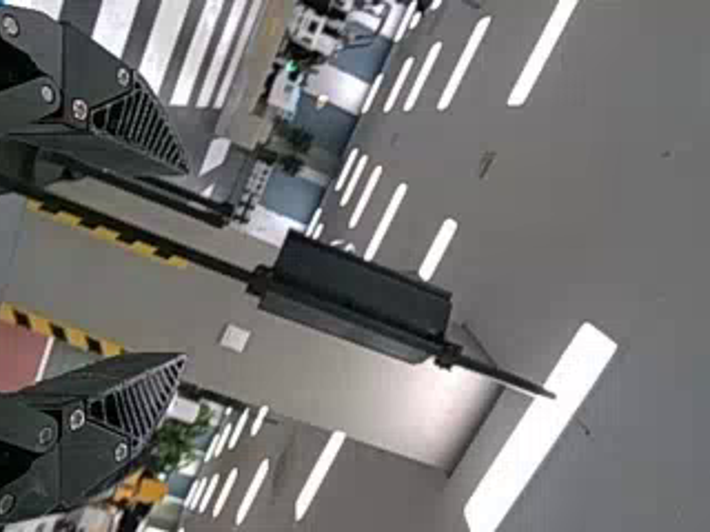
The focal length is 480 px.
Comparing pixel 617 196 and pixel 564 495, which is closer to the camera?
pixel 564 495

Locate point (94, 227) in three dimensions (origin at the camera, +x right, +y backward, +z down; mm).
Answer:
(-1236, -2242, -184)

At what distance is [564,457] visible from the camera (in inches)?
84.12

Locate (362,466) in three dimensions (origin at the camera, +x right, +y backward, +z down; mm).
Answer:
(63, -4134, 1731)

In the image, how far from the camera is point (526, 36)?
4.48m

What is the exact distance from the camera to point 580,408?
2164mm

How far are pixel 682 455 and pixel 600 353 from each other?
576 mm

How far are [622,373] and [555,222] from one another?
3.701 ft

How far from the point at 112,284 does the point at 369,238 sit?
4.99 metres

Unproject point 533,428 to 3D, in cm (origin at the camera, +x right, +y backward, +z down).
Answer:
(88.1, -238.6, 80.8)

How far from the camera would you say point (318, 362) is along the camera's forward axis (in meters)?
2.57

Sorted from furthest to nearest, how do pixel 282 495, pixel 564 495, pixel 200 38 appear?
pixel 282 495 → pixel 200 38 → pixel 564 495

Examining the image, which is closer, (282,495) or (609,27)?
(609,27)

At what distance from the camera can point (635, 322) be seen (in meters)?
2.07

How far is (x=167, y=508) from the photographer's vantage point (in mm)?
9367

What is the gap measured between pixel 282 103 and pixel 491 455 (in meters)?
7.46

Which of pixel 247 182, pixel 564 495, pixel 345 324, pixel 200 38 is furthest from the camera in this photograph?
pixel 247 182

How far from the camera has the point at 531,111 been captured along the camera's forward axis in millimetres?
3765

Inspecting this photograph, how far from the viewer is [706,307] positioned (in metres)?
1.79

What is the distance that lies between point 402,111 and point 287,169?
3793 mm

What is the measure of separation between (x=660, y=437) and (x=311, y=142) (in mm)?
10329

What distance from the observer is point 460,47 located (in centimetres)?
642.9

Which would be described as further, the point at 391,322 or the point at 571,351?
the point at 571,351
